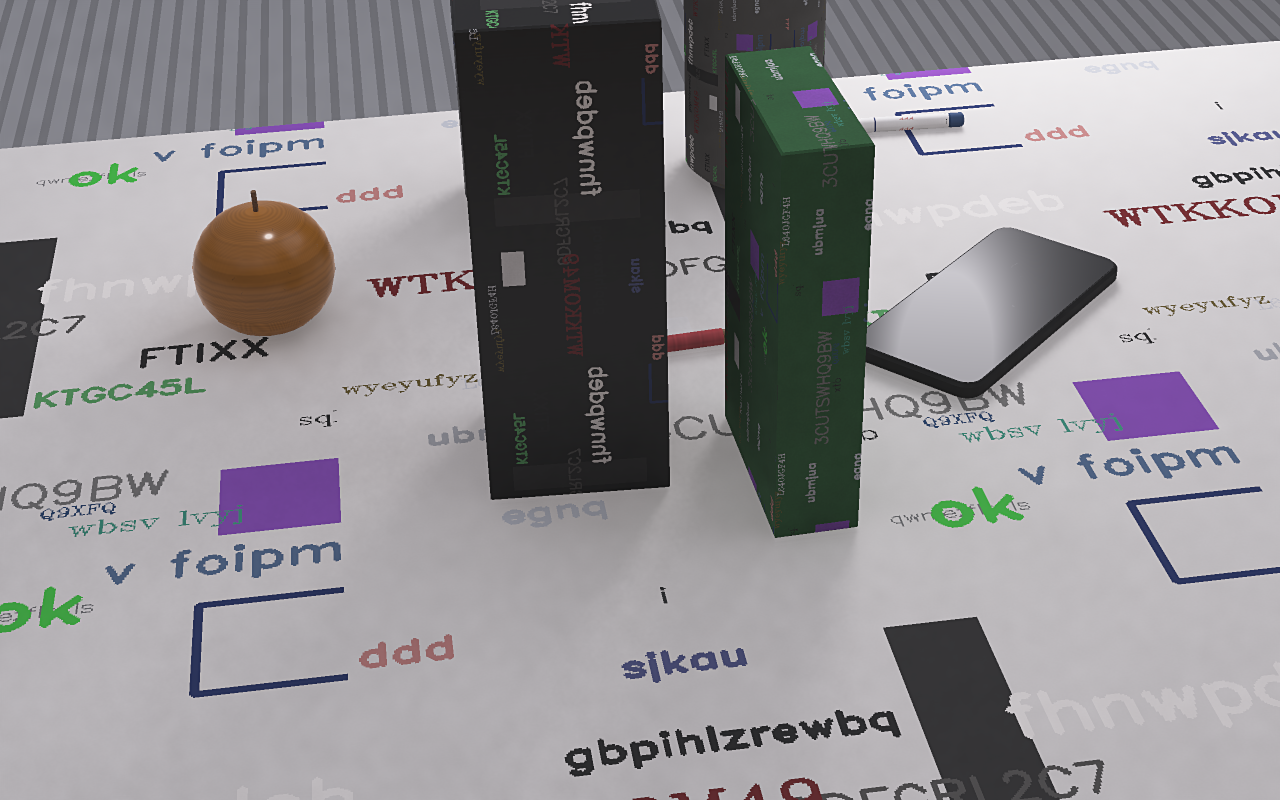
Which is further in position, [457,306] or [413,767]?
[457,306]

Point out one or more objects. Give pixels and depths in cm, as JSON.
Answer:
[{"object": "box", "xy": [567, 240], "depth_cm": 77.8}, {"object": "pen", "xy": [912, 122], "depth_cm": 112.1}]

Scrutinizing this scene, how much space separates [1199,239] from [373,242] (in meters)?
0.417

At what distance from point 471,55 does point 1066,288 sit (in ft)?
1.168

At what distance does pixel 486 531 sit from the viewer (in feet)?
2.707

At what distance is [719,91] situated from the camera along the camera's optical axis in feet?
3.397

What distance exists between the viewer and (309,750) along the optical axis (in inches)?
28.33

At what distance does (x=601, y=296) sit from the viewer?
2.604ft

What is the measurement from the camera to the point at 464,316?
96.8 cm

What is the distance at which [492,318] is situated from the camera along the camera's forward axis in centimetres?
79.4

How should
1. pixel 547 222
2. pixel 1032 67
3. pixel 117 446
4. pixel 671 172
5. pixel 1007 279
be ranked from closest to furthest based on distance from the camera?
pixel 547 222 → pixel 117 446 → pixel 1007 279 → pixel 671 172 → pixel 1032 67

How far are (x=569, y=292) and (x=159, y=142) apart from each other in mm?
432

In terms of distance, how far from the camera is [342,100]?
3.066 m

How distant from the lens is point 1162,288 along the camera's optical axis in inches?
38.39

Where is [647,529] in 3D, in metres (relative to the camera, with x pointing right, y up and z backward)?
(0.003, -0.053, -0.824)

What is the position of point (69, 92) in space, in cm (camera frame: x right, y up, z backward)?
(-87.8, 47.3, -311.3)

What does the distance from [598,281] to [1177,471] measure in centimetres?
26.1

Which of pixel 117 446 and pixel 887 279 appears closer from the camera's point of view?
pixel 117 446
